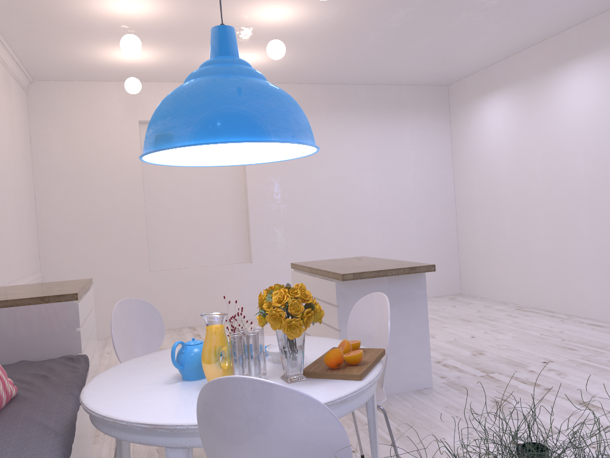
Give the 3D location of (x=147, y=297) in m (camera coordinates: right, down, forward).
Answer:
(-1.85, 0.81, 6.20)

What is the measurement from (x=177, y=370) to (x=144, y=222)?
4.36 m

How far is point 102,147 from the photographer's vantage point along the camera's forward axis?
6056 millimetres

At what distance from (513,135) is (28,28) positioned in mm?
5119

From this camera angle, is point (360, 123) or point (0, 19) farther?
point (360, 123)

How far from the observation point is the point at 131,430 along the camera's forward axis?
160cm

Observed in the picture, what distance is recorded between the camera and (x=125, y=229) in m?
6.13

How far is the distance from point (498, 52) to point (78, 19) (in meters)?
4.39

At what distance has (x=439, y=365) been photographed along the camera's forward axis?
4080 millimetres

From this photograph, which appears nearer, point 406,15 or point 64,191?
point 406,15

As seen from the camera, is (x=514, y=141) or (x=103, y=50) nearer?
(x=103, y=50)

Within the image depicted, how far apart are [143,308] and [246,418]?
5.95 ft

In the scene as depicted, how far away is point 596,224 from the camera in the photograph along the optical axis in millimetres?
5176

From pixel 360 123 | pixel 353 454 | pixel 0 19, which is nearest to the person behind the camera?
pixel 353 454

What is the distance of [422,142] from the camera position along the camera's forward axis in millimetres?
7284

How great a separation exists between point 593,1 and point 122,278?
18.1 feet

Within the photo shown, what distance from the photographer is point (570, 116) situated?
5.38 metres

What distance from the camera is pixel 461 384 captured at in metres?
3.59

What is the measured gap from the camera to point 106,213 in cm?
607

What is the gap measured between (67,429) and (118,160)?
4.60 m

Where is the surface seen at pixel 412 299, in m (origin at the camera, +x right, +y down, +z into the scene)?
(0.72, 0.47, 3.54)

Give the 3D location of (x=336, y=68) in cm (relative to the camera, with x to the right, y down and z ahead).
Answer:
(37, -188, 621)

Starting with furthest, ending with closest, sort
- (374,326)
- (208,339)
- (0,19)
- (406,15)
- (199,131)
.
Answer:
(406,15) > (0,19) > (374,326) > (208,339) > (199,131)
